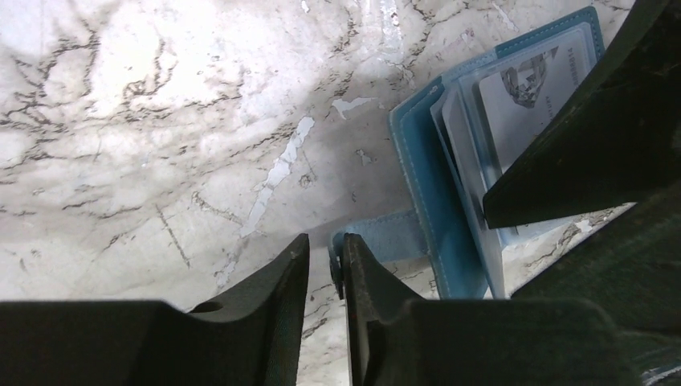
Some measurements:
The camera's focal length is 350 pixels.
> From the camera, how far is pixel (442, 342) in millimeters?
31 mm.
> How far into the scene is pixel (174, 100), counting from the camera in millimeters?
144 mm.
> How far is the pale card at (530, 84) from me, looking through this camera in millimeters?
163 mm.
